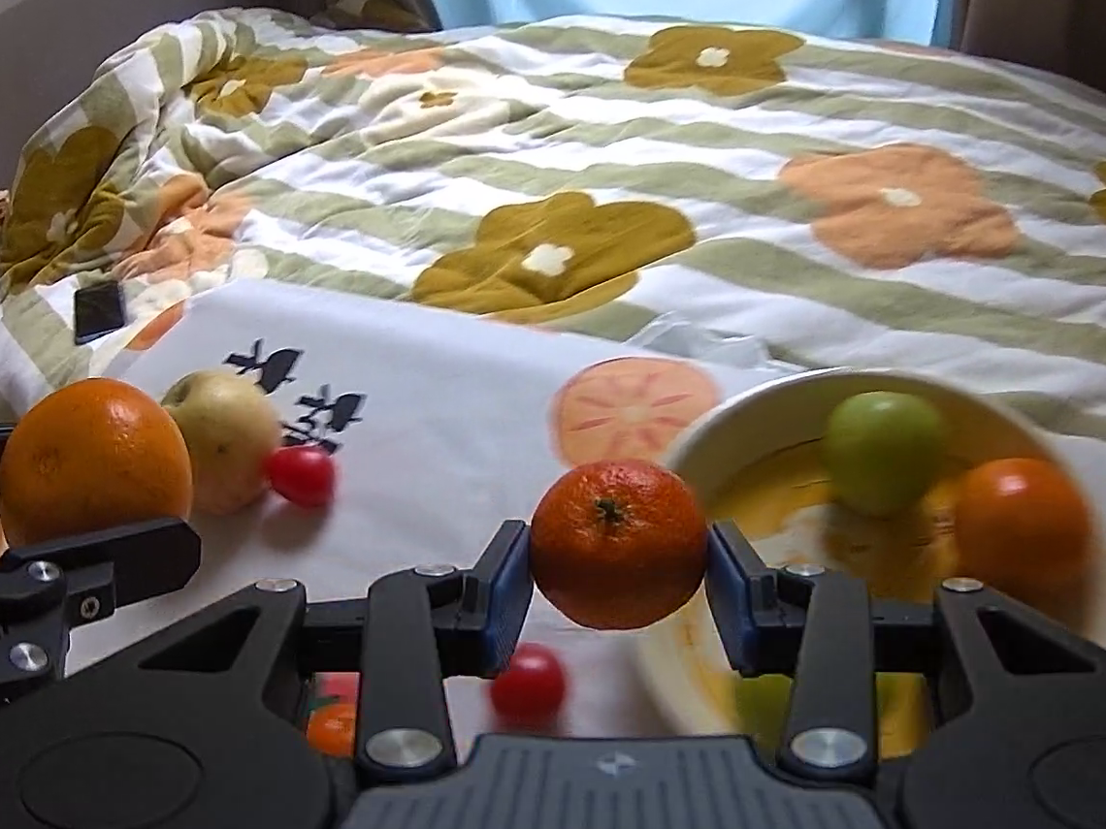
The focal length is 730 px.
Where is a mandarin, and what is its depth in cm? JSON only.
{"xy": [617, 557], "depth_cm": 12.1}
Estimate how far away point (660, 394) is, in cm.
36.9
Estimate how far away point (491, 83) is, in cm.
111.5
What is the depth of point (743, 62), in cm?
107.9
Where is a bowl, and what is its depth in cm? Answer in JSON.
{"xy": [700, 450], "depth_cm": 30.2}
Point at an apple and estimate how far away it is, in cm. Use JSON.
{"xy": [225, 440], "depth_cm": 30.8}
